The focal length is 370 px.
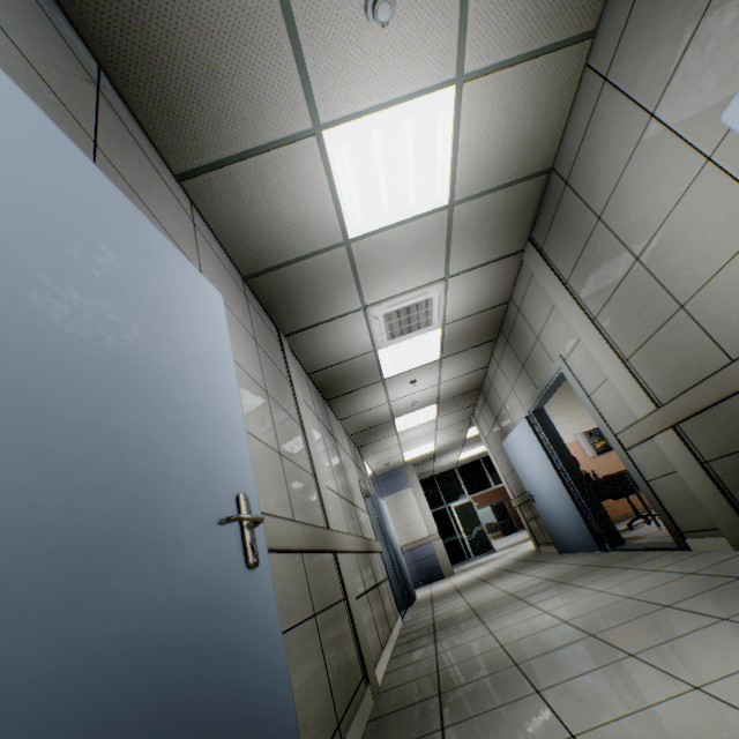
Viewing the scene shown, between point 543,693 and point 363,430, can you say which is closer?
point 543,693

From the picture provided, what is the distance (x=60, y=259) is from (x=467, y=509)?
14895 millimetres

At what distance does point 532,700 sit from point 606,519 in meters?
4.10

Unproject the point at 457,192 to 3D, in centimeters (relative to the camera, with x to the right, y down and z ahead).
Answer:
(78, -156, 325)

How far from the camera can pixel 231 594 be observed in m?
0.96

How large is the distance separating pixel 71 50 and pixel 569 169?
3.43 meters

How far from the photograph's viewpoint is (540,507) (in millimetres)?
6312

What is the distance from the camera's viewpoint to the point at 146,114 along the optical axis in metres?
2.09

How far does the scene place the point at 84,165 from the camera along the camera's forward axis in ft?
3.56

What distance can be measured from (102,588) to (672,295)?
3.44 meters

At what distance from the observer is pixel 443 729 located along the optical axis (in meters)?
1.80

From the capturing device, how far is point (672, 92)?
2176mm

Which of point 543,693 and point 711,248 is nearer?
point 543,693

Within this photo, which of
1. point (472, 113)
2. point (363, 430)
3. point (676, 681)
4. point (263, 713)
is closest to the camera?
point (263, 713)

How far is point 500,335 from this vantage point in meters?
5.91

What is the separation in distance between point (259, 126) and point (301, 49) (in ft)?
1.59

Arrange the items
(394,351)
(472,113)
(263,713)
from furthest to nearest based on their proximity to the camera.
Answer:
(394,351) > (472,113) > (263,713)

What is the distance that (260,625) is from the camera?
3.36ft

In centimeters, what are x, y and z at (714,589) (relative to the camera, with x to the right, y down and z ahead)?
(211, 135, 227)

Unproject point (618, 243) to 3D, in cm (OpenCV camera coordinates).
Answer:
(199, -101, 296)

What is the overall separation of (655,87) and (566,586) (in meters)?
4.28

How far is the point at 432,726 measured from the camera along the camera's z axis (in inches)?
73.4

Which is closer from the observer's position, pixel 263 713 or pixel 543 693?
pixel 263 713
